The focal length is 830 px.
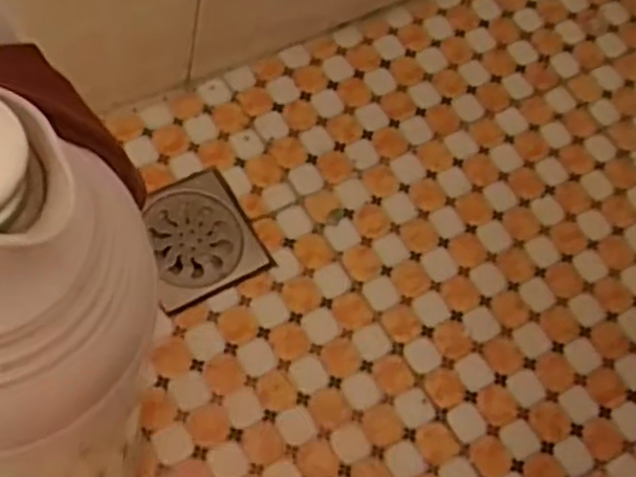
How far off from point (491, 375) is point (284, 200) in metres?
0.22

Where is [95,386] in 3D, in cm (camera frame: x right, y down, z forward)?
(-8.8, 5.9, 32.3)

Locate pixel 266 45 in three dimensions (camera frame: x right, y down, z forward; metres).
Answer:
(-0.048, -0.177, 0.764)

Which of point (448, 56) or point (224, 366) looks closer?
point (224, 366)

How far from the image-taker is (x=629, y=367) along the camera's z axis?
706mm

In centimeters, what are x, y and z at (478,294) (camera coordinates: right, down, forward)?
(13.0, 4.6, 70.9)

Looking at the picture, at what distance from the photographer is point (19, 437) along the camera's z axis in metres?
0.31

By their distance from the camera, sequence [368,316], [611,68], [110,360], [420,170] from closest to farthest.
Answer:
[110,360]
[368,316]
[420,170]
[611,68]

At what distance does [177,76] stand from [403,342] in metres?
0.30

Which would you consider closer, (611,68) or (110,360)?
(110,360)

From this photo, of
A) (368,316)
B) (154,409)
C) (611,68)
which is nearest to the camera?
(154,409)

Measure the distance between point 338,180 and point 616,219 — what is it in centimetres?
24.5

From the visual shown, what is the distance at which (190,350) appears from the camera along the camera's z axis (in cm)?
63.3

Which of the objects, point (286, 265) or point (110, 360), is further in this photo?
point (286, 265)

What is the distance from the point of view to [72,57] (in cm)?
60.8

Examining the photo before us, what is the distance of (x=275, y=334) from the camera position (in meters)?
0.66

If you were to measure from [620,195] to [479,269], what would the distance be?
158 mm

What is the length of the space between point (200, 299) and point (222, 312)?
0.070 ft

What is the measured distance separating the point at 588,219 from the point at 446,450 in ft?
0.82

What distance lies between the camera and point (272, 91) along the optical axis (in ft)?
2.47

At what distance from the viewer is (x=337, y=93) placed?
76.7 centimetres

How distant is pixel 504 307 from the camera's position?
2.322 feet

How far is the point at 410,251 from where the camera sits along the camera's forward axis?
714 millimetres
